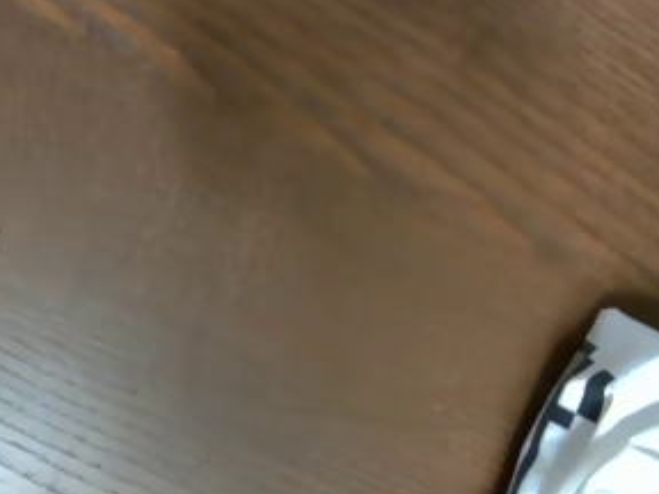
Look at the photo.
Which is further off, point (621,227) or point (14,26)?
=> Point (621,227).
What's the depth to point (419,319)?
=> 33.9 cm.
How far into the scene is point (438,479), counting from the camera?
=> 34.2 cm.
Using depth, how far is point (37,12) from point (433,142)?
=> 17.6 cm.
